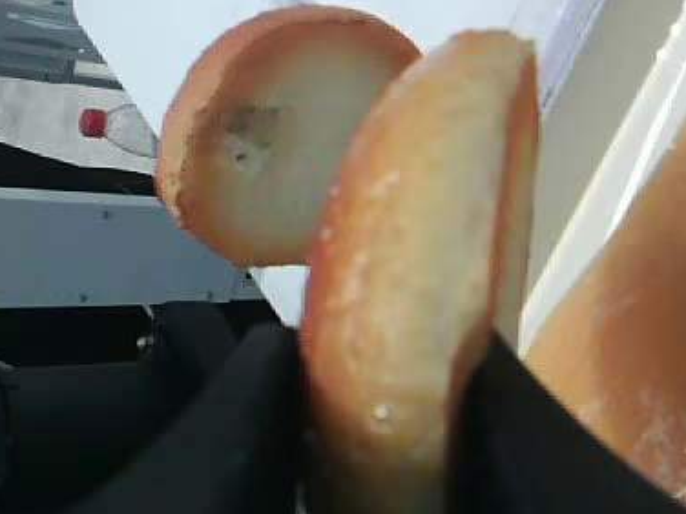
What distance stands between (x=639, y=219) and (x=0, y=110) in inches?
139.27

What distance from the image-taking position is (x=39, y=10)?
3.578 feet

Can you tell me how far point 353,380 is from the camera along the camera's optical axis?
9.6 centimetres

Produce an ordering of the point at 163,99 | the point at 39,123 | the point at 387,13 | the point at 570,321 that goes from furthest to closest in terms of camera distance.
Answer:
the point at 39,123, the point at 163,99, the point at 387,13, the point at 570,321

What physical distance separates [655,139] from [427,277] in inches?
6.96

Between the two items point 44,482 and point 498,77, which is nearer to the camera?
point 498,77

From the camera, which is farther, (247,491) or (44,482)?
(44,482)

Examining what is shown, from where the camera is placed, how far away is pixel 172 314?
46.4 cm

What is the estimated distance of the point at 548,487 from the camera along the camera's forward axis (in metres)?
0.079

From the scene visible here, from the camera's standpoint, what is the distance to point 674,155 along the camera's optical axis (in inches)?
7.01

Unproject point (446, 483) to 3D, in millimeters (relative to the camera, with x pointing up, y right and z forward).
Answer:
(-24, 11, 97)

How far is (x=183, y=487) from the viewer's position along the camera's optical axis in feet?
0.264

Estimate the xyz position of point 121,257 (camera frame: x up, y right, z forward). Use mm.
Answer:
(0, -235, 958)

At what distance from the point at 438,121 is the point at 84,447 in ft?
1.118

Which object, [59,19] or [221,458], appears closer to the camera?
[221,458]

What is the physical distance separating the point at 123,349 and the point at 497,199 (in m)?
0.937

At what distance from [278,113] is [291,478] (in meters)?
0.170

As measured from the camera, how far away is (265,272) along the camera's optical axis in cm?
40.8

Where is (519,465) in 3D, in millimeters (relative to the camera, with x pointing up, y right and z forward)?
(-19, 16, 84)

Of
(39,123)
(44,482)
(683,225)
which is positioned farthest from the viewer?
(39,123)

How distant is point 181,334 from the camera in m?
0.453

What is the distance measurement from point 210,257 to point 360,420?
940mm

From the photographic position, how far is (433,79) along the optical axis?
107mm
